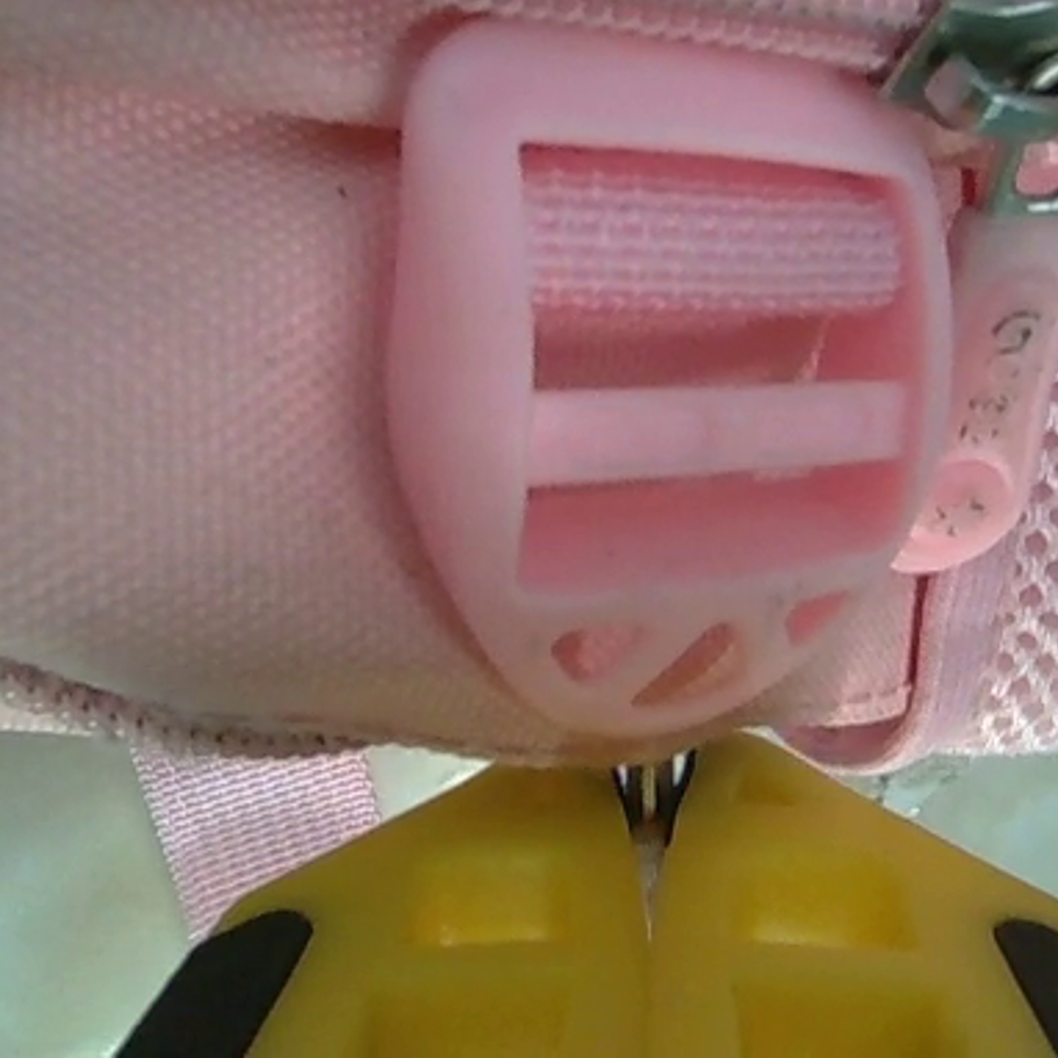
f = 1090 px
Q1. Let's figure out how wide the pink plastic strap buckle seen at [663, 425] is. (Unit: centimeters)
A1. Roughly 3.8 centimetres.

Q2. How far does the pink plastic strap buckle seen at [663, 425] lie from the point of view of this shot? (Unit: centimeters)
A2. The depth is 7.0 centimetres.

Q3. how far the metal zip slider seen at [1009, 45] from the pink plastic strap buckle seen at [663, 425]
(Unit: centimeters)
A3. It's about 3.2 centimetres.

Q4. How far does the metal zip slider seen at [1009, 45] lie from the point of view of this shot? (Unit: centimeters)
A4. Depth: 6.7 centimetres.

